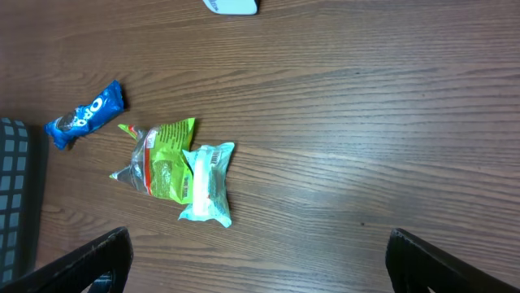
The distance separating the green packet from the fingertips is 35.8 cm.
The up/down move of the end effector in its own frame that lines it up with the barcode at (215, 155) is 10.3 cm down.
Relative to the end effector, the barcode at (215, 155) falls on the left.
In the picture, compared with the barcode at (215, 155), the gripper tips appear lower.
